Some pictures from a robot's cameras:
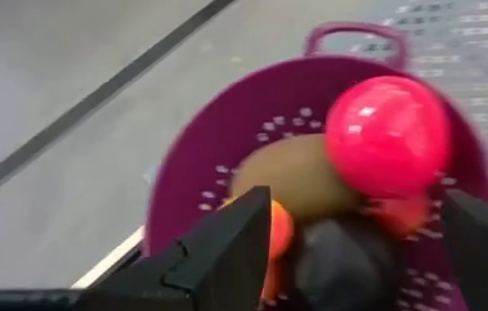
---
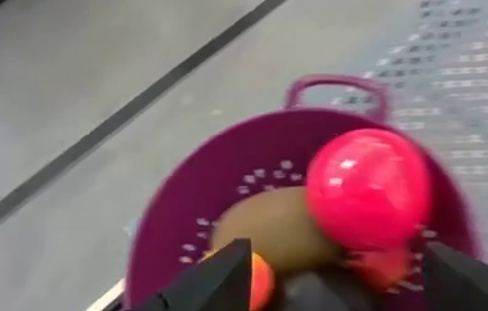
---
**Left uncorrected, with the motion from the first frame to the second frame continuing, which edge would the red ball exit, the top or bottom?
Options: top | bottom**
bottom

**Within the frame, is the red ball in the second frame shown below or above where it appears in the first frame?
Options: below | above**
below

